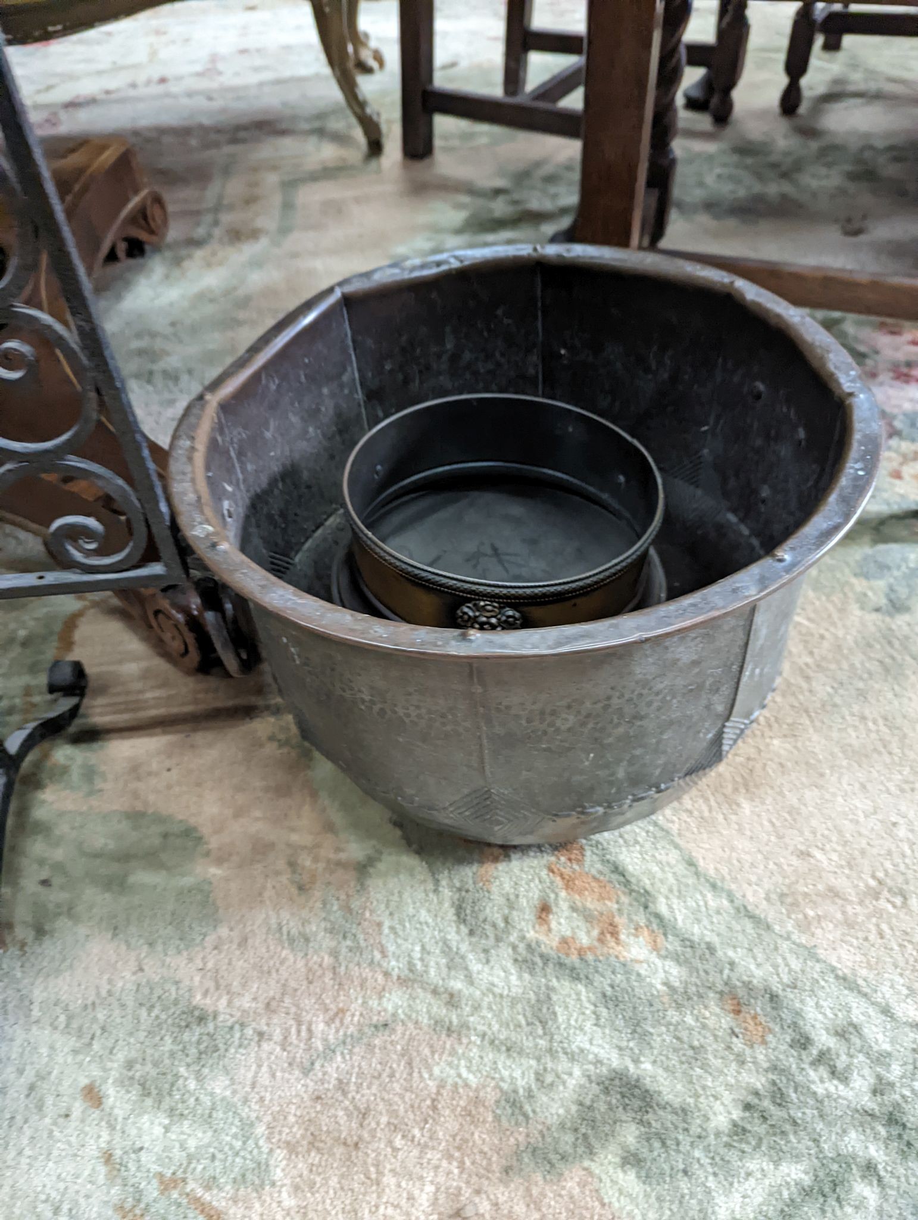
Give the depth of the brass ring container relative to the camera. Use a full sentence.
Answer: Seen from the camera, the brass ring container lies at a depth of 89.5 centimeters.
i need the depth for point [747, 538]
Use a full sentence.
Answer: From the look of it, point [747, 538] is 86.1 centimeters from the camera.
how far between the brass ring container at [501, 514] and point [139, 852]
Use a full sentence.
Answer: As the crow flies, the brass ring container at [501, 514] to point [139, 852] is 34.0 centimeters.
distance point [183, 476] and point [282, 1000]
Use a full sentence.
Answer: The estimated distance from point [282, 1000] to point [183, 476] is 30.8 centimeters.
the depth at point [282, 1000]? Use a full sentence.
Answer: In this image, the depth of point [282, 1000] is roughly 72.6 centimeters.
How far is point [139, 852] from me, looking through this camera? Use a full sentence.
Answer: Point [139, 852] has a depth from the camera of 79.7 centimeters.
